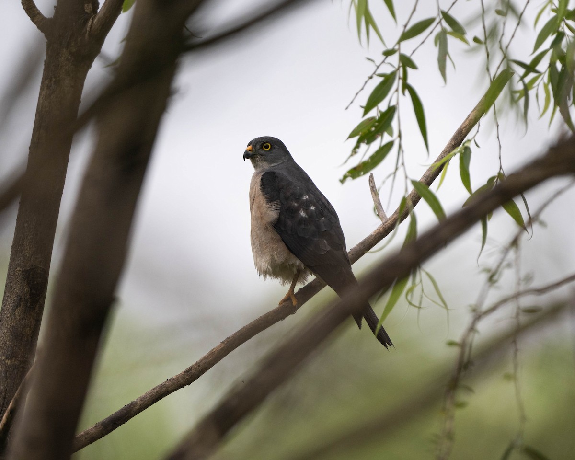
What is the direct line distance between the point at <264, 242> and the perched bird seen at <297, 227>? No need to be exact.
49 mm
Report the depth value at the point at <264, 242>. No need to be exact.
998 mm
Of the point at <424, 251> and the point at <287, 202>, which has the smaller depth?
the point at <424, 251>
Need to know the nearer one: the point at <61, 364> or the perched bird seen at <297, 227>.
the point at <61, 364>
Checking: how far is the point at <287, 202> from the point at <424, 251>? No need to be exact.
549 mm
